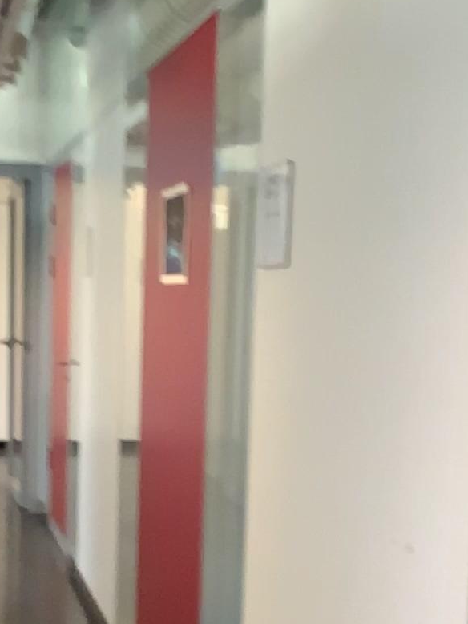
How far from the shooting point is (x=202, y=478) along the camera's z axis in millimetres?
3448

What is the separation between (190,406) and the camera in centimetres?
371

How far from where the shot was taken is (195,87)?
12.5 ft

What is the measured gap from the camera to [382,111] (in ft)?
7.22

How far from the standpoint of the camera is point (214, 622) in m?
3.19

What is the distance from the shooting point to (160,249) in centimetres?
415

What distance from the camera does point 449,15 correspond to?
1.93 m

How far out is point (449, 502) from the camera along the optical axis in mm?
1847
